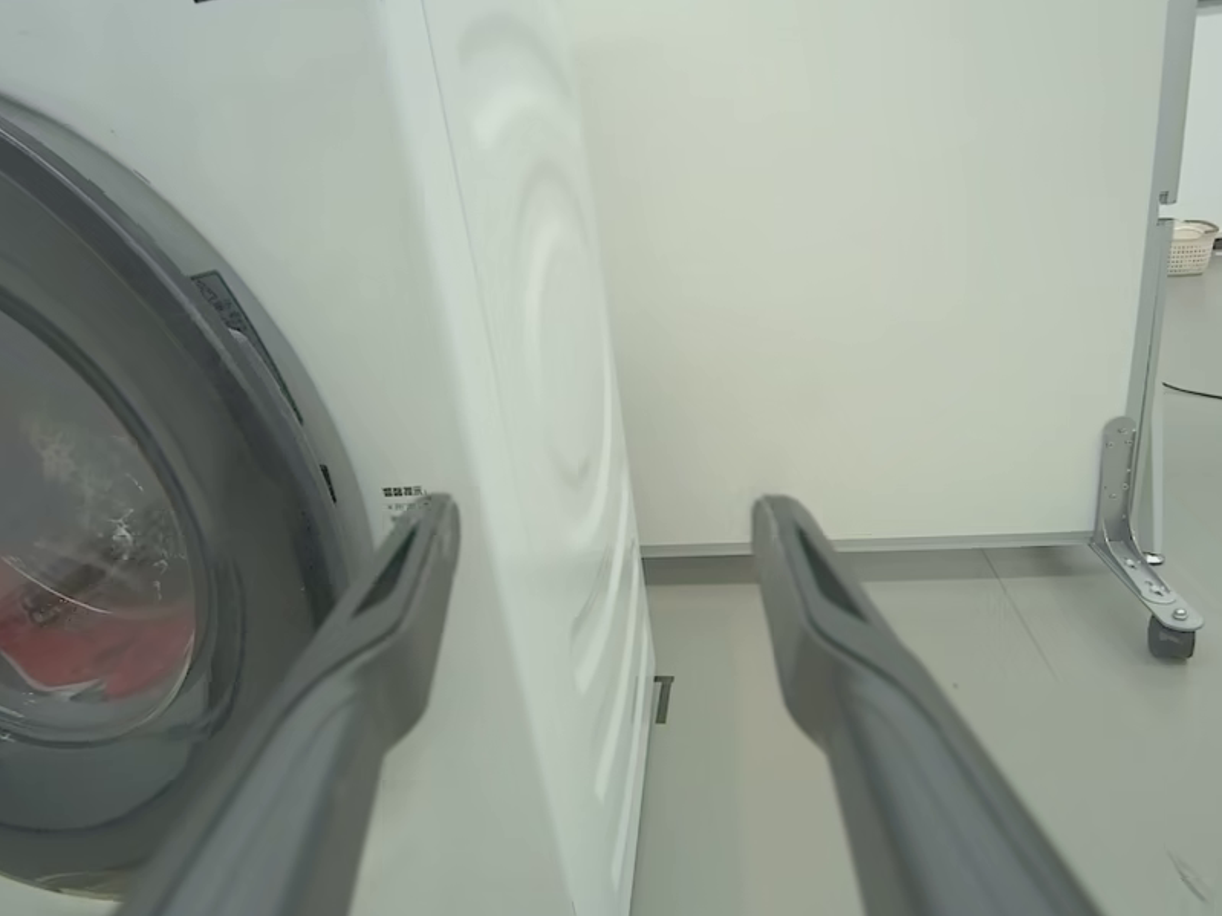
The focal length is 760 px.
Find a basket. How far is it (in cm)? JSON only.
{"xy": [1193, 240], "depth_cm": 189.0}
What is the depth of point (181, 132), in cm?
28.9
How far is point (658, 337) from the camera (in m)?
0.85
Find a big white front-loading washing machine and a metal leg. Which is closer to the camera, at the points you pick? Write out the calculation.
Big white front-loading washing machine: pixel (98, 256), depth ~ 27.7 cm
Metal leg: pixel (1172, 615), depth ~ 73.2 cm
Compare the depths: 27.7 < 73.2
Closer to the camera: big white front-loading washing machine
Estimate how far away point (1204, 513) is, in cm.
96.4
